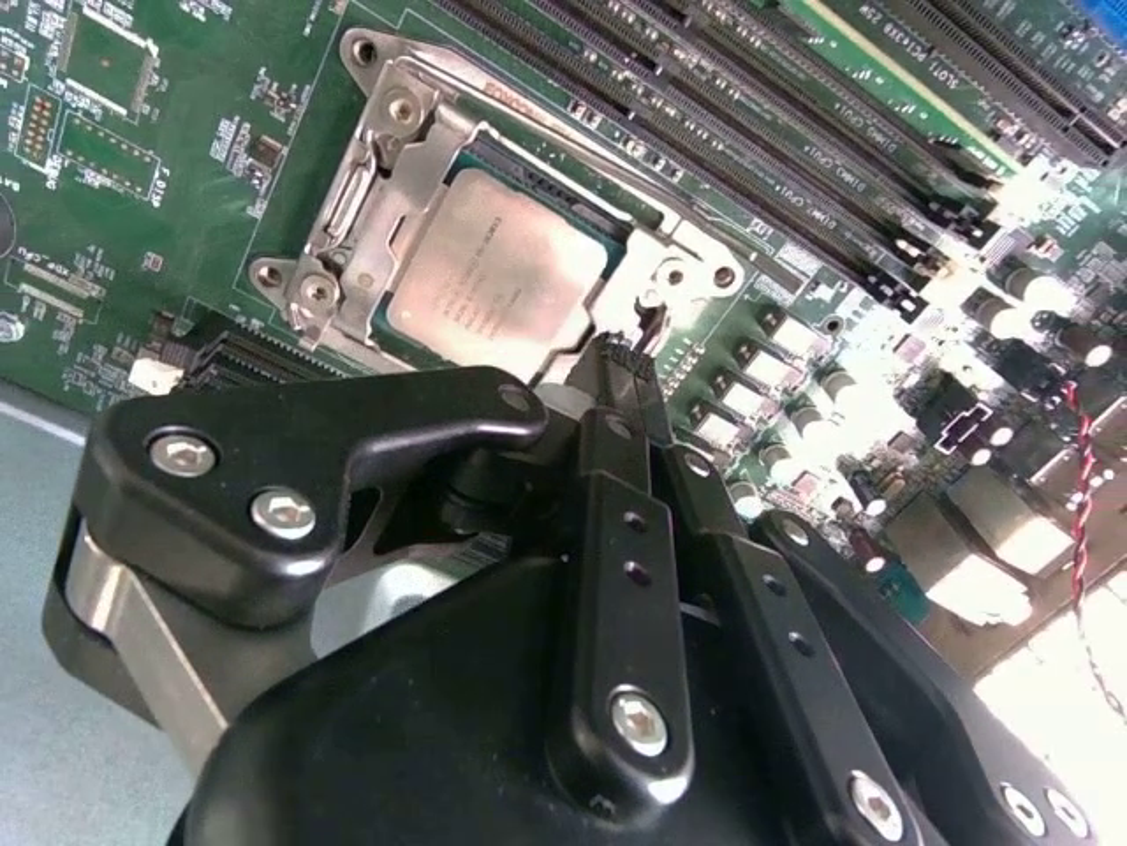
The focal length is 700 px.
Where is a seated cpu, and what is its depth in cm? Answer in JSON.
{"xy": [499, 263], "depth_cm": 15.8}
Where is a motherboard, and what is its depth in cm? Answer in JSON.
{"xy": [178, 161], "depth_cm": 15.4}
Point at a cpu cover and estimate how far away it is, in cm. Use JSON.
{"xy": [367, 219], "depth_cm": 15.5}
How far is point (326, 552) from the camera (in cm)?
7.2
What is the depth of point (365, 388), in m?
0.100
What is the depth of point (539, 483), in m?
0.114
